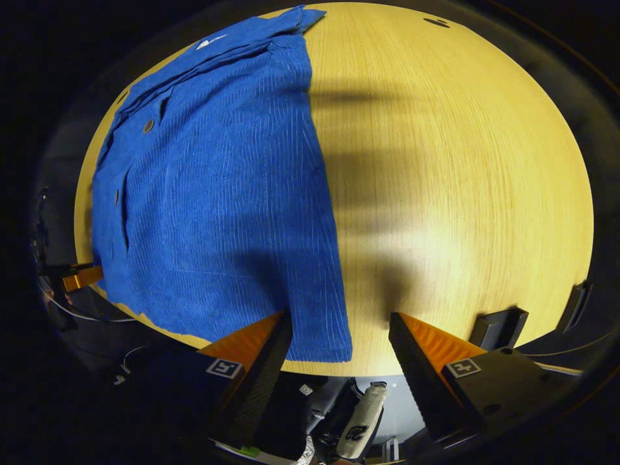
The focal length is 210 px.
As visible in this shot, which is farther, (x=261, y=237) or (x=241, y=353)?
(x=261, y=237)

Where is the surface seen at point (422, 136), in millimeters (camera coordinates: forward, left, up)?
(122, -82, 83)

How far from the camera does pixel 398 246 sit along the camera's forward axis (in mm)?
131

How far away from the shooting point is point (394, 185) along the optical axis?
0.427 feet

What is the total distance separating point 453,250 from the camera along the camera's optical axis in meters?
0.12

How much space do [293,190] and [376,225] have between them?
63 mm

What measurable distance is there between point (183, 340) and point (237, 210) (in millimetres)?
191

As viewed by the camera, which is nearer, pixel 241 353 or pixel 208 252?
pixel 241 353

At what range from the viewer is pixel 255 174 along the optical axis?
143 mm

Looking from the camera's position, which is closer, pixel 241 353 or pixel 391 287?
pixel 241 353

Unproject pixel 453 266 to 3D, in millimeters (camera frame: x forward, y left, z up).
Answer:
(123, -105, -28)

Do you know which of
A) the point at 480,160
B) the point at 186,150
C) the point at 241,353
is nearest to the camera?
the point at 241,353

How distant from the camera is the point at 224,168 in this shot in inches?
5.81

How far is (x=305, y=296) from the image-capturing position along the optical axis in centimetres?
14.0

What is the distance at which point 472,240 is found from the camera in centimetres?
11.8

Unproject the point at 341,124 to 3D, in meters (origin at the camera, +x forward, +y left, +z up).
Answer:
(0.135, -0.022, 0.093)

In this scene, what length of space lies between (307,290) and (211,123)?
0.18 meters

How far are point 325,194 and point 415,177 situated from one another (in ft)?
0.22

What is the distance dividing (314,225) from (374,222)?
0.135 feet

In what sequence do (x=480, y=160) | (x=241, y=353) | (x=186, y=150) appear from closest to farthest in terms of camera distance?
(x=241, y=353) < (x=480, y=160) < (x=186, y=150)

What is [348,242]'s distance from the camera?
13.9 cm

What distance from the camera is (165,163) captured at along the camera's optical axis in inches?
6.43

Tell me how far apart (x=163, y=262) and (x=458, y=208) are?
10.54 inches
